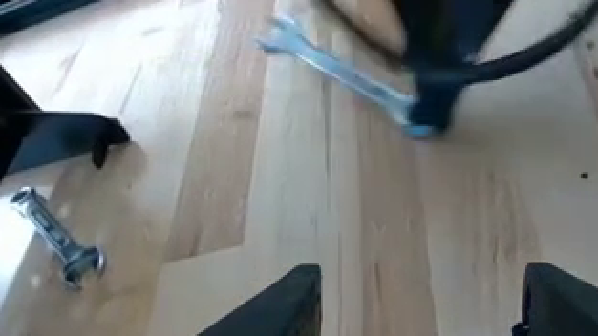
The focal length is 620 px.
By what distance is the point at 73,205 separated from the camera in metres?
0.375

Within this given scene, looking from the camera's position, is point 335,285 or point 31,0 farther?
point 31,0

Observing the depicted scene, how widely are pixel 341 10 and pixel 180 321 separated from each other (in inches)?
8.68

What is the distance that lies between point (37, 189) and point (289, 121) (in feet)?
0.563

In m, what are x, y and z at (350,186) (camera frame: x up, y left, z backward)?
(-0.009, -0.025, -0.289)

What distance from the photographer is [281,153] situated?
326 millimetres

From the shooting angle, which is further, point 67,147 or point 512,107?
point 67,147

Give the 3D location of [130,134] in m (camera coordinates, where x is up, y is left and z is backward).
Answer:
(0.020, 0.103, -0.401)

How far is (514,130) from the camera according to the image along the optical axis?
26.8 cm

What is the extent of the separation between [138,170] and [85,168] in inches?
1.76

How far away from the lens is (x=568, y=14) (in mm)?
304

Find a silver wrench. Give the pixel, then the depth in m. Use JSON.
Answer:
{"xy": [331, 69], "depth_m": 0.356}

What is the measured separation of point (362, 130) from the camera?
312 mm

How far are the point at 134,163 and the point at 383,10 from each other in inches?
6.88

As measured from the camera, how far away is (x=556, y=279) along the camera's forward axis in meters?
0.093

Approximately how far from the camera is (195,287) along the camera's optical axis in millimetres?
288

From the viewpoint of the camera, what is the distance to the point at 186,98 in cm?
40.2

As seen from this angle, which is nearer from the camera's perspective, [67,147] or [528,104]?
[528,104]
